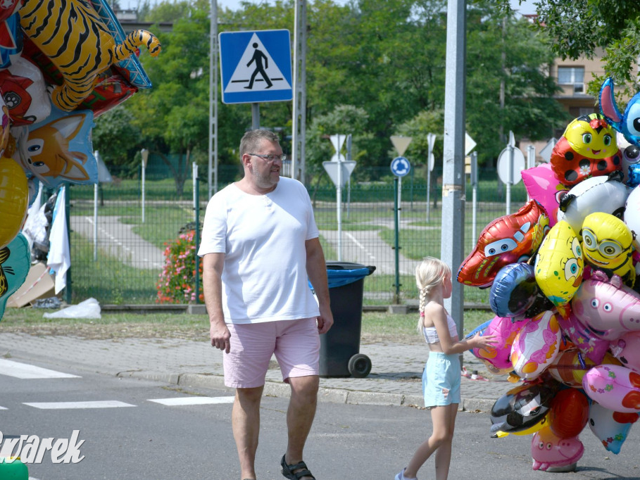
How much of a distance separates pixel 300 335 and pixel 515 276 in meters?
1.35

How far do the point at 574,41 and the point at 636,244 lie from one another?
374 inches

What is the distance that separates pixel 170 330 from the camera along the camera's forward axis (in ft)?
82.9

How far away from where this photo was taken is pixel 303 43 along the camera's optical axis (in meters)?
31.4

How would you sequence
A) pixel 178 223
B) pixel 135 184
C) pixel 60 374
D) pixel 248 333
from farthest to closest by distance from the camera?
pixel 135 184 > pixel 178 223 > pixel 60 374 > pixel 248 333

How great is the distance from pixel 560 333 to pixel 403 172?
139 ft

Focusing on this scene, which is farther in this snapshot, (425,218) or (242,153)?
(425,218)

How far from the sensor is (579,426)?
1122cm

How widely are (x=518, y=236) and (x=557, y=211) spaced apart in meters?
0.35

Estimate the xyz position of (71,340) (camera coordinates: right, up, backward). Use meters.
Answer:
(-3.23, -1.30, -23.66)

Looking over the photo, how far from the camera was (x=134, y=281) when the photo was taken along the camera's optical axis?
33116mm

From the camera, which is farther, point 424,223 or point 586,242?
point 424,223

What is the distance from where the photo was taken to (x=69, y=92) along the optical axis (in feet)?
30.3

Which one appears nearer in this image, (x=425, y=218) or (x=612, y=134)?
(x=612, y=134)

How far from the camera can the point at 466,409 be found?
51.7 ft

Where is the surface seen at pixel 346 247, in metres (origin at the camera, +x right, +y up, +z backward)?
(0.53, -0.15, -36.72)

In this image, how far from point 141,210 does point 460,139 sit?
2447 cm

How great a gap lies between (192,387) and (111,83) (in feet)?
28.3

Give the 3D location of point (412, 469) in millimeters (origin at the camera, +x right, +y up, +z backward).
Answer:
(515, -1279, -10161)

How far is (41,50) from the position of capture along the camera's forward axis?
8.80 m

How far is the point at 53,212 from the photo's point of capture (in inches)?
1205

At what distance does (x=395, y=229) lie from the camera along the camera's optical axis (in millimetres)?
31570

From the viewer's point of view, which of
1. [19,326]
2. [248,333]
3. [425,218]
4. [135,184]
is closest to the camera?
[248,333]
